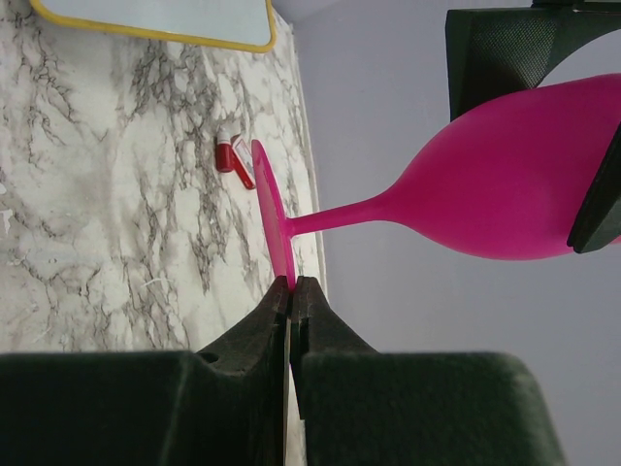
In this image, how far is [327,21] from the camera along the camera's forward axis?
0.825 meters

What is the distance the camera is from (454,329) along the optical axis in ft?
2.171

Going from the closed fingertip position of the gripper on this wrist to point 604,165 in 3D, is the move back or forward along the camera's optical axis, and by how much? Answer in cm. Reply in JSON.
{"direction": "back", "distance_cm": 2.1}

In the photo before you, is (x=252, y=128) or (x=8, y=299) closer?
(x=8, y=299)

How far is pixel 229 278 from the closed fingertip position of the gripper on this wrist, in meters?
0.349

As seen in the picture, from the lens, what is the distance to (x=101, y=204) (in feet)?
1.106

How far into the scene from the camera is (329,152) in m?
0.797

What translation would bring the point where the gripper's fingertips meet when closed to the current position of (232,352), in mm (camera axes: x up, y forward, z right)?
(-5, -73, -9)

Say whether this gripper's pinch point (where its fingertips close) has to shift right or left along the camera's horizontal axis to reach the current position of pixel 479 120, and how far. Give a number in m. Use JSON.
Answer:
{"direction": "right", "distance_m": 0.076}

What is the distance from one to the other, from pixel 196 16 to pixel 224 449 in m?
0.398

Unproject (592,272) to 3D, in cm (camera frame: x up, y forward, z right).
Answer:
(-5.8, 58.3, 43.2)

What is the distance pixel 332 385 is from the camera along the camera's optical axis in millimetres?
32

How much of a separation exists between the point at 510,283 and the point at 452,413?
68.1 cm

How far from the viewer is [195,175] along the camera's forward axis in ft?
1.501

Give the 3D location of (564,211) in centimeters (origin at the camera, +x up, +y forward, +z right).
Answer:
(0.9, 14.3, 9.5)

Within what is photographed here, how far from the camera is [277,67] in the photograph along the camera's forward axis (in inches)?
28.37

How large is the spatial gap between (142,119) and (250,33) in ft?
0.469

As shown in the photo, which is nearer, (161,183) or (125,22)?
(125,22)

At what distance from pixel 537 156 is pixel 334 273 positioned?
0.637 meters

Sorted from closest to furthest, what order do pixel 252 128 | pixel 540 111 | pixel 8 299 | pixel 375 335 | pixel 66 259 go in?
pixel 540 111, pixel 8 299, pixel 66 259, pixel 252 128, pixel 375 335

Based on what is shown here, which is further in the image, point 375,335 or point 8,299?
point 375,335

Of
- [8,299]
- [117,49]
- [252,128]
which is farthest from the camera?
[252,128]

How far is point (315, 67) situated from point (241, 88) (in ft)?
0.996

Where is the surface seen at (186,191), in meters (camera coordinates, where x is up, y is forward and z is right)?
(0.050, 0.439, -0.145)

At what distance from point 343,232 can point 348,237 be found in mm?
15

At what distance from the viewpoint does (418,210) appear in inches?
6.29

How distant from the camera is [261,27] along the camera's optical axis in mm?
388
